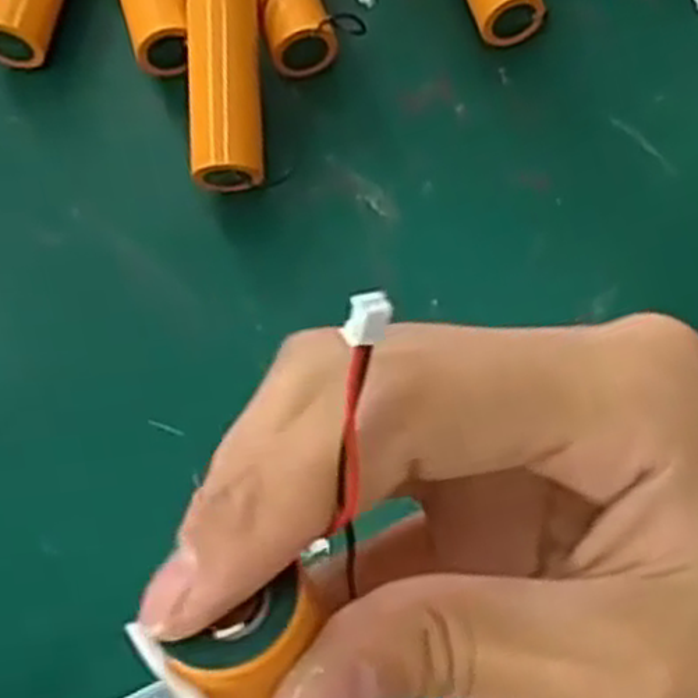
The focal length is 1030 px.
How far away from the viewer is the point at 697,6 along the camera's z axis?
13.42 inches

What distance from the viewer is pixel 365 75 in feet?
1.11

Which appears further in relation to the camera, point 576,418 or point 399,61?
point 399,61

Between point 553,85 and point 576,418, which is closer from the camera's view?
point 576,418

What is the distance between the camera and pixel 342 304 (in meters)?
0.31

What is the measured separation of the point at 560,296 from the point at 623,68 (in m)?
0.09

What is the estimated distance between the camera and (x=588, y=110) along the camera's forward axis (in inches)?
12.87

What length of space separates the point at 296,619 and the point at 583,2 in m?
0.27

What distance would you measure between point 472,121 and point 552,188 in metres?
0.04

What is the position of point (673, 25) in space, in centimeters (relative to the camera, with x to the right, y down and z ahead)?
(10.7, -10.6, 33.9)

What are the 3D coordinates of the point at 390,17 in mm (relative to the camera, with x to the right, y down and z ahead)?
(14, -110, 346)

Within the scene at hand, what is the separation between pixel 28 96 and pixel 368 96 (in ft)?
0.37

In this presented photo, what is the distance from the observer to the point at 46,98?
35.2 centimetres

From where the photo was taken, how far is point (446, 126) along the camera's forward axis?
1.087 ft

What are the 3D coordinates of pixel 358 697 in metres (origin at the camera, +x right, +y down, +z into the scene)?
(0.001, 0.047, 0.138)

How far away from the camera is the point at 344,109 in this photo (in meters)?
0.34

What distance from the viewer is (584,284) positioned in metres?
0.30

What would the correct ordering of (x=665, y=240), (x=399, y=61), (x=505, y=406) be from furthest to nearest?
1. (x=399, y=61)
2. (x=665, y=240)
3. (x=505, y=406)

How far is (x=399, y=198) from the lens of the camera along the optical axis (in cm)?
32.2

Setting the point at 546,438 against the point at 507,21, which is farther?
the point at 507,21

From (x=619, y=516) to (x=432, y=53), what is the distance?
23.2cm

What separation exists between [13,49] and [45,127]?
2.5 cm

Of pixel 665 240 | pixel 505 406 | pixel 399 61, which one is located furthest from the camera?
pixel 399 61
